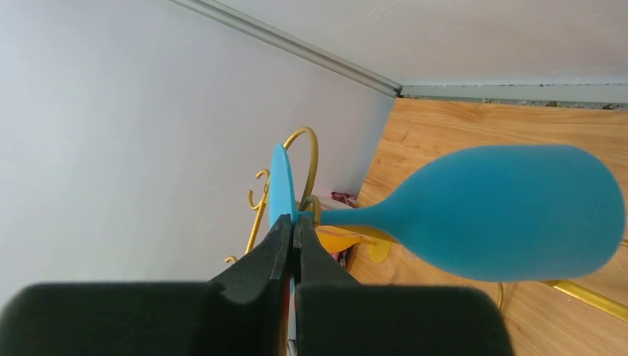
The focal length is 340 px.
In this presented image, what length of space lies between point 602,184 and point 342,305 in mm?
190

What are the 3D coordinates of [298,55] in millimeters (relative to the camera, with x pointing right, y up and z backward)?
(-34, 273, -759)

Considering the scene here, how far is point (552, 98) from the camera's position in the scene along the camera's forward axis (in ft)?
1.45

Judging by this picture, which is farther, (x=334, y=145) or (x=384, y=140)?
(x=334, y=145)

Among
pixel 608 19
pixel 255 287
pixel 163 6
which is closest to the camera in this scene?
pixel 255 287

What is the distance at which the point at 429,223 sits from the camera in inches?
6.62

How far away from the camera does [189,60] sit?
70.5 centimetres

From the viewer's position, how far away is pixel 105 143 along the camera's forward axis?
2.302 feet

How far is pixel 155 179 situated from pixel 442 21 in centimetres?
63.8

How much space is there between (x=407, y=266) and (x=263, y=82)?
48.5cm

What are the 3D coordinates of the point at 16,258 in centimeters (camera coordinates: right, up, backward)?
(-63.0, -17.0, -70.8)

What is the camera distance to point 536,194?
0.16 meters

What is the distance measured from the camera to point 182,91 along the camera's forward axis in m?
0.72

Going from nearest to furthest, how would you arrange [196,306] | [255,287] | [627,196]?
[196,306], [255,287], [627,196]

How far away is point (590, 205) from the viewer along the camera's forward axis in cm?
16.2

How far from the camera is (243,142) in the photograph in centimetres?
77.8

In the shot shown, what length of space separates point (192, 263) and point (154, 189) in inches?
7.92

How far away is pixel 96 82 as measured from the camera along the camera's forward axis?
669 mm

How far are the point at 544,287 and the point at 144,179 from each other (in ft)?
2.40

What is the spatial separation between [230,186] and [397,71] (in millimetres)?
447

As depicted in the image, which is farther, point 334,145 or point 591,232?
point 334,145

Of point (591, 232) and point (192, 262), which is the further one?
point (192, 262)

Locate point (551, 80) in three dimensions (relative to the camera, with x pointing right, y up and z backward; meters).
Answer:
(0.306, 0.125, -0.438)
